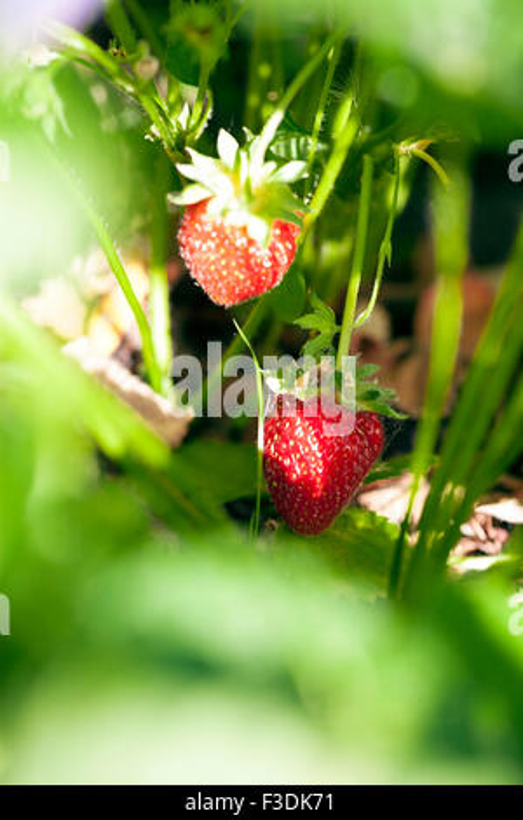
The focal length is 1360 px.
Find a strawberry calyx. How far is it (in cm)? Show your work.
Location: (337, 386)
Edge pixels: (264, 374), (396, 398)
Apparent size = √((396 − 264)² + (398 − 374)²) = 134 px
Actual size ≈ 3.0 cm
Distance = focal length × actual size ÷ apparent size = 1360 × 3.0 ÷ 134 = 30.4 cm
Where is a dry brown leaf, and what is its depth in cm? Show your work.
Location: (133, 391)
Edge pixels: (70, 342), (185, 433)
Apparent size = √((185 − 70)² + (433 − 342)²) = 147 px
Actual size ≈ 3.8 cm
Distance = focal length × actual size ÷ apparent size = 1360 × 3.8 ÷ 147 = 35.2 cm
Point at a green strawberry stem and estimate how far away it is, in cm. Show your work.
Location: (161, 280)
Edge pixels: (161, 152), (166, 396)
Apparent size = √((166 − 161)² + (396 − 152)²) = 244 px
Actual size ≈ 6.4 cm
Distance = focal length × actual size ÷ apparent size = 1360 × 6.4 ÷ 244 = 35.7 cm
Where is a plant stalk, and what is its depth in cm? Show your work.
Location: (356, 260)
Edge pixels: (340, 369), (370, 157)
Apparent size = √((370 − 340)² + (369 − 157)²) = 214 px
Actual size ≈ 4.6 cm
Distance = focal length × actual size ÷ apparent size = 1360 × 4.6 ÷ 214 = 29.2 cm
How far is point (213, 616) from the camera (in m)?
0.170
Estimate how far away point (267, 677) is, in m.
0.171
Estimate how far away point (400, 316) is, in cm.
44.1
